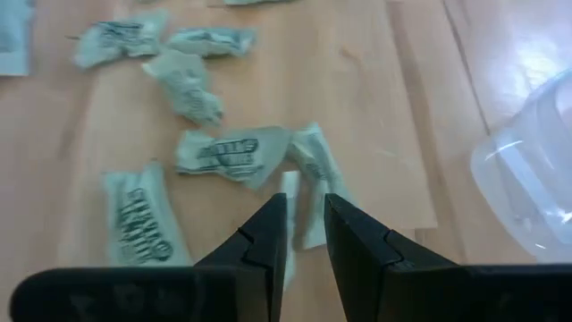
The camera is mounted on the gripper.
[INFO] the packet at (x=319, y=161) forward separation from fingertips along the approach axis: 1.4 in
